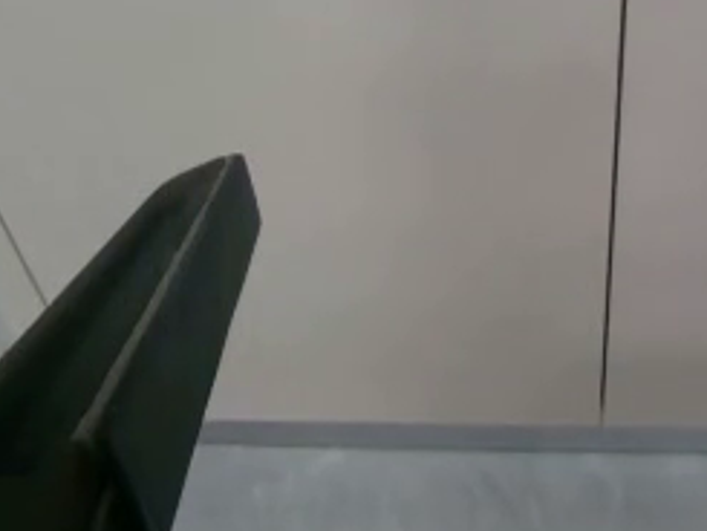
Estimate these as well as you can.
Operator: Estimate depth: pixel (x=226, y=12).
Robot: 0.485 m
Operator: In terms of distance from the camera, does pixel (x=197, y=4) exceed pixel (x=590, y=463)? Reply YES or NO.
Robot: NO
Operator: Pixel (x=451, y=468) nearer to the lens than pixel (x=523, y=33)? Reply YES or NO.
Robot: NO
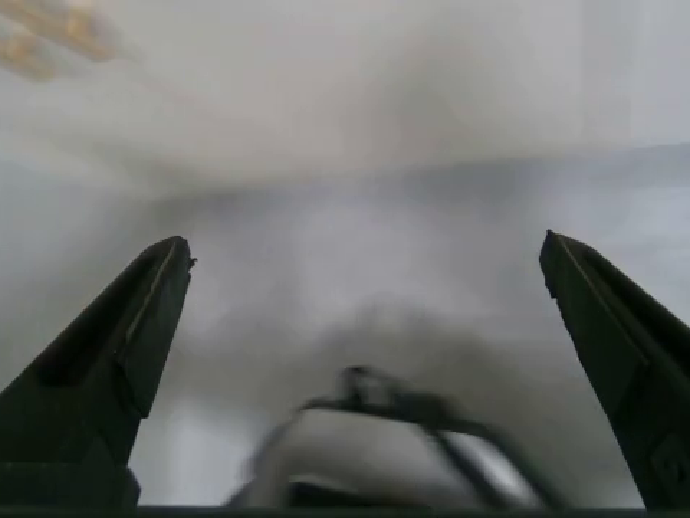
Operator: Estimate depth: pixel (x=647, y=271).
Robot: 0.665 m
